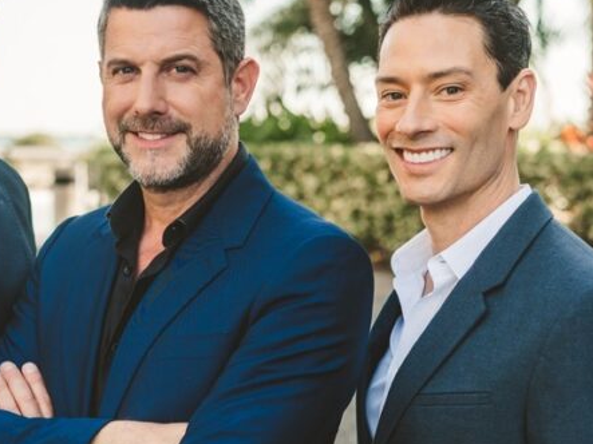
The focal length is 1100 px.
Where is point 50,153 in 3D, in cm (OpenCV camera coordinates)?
(-376, -105, 1685)

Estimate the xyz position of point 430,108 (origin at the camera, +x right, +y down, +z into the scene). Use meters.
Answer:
(0.32, -0.27, 2.57)

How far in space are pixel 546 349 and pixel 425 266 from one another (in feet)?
1.92

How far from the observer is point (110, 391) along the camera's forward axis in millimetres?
2616

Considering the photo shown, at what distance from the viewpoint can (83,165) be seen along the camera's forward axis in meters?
14.4

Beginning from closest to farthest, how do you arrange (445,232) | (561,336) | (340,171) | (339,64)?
(561,336)
(445,232)
(340,171)
(339,64)

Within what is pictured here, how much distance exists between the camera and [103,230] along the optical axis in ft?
9.74

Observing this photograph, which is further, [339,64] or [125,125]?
[339,64]

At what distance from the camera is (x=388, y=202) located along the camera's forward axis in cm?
1068

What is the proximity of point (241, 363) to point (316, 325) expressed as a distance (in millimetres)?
194

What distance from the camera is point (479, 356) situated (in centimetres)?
233

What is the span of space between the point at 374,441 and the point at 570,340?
1.82 feet

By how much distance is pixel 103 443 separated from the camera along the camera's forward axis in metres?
2.50

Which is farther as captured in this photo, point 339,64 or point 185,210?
point 339,64

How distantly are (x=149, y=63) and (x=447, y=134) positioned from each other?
77cm

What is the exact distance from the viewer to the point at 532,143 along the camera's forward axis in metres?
13.3

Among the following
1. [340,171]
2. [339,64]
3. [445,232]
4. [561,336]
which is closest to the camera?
[561,336]

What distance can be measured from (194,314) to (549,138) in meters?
11.9

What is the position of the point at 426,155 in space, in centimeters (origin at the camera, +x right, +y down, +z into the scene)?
(31, -16, 258)

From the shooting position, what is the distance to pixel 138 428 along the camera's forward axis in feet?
8.18

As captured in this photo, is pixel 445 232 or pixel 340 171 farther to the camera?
pixel 340 171

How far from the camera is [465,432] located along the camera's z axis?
2313 millimetres

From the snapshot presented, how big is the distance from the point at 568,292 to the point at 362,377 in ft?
2.17
